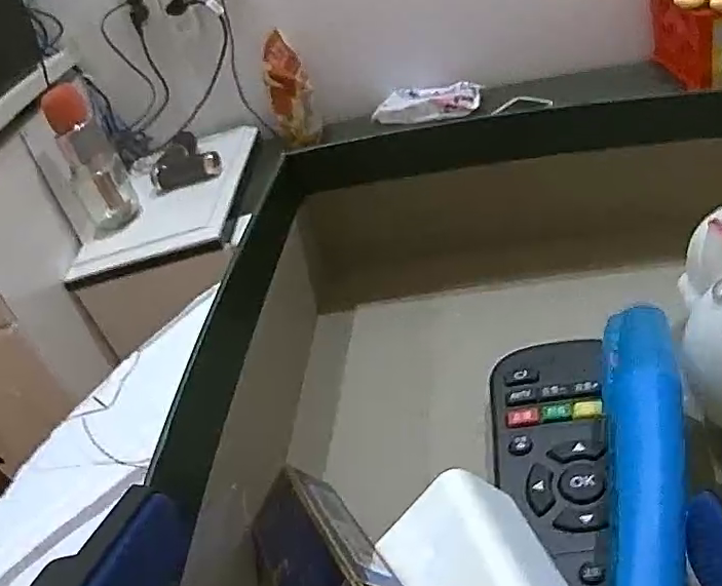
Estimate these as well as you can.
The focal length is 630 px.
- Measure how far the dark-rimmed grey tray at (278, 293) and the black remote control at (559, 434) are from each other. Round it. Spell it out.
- Four inches
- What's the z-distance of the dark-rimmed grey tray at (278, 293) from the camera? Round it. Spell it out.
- Eight inches
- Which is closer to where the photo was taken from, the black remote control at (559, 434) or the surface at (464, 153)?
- The black remote control at (559, 434)
